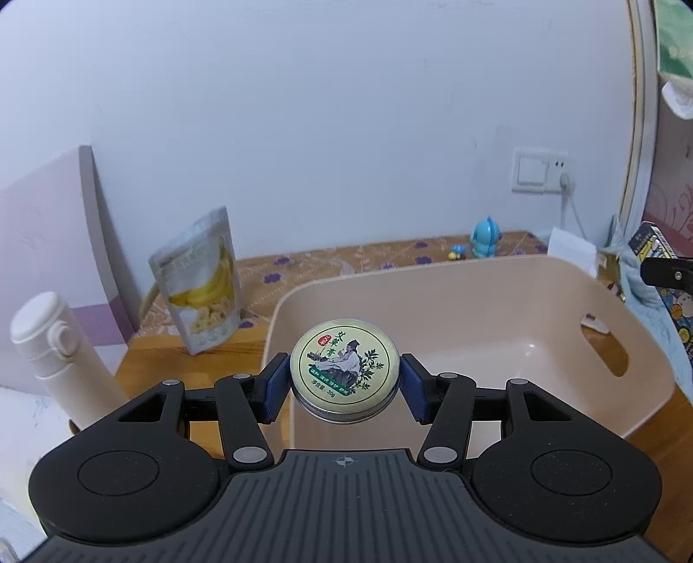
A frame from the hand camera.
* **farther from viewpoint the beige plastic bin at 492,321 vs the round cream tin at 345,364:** The beige plastic bin
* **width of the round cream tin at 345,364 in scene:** 45 mm
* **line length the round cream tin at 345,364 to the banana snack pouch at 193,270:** 269 mm
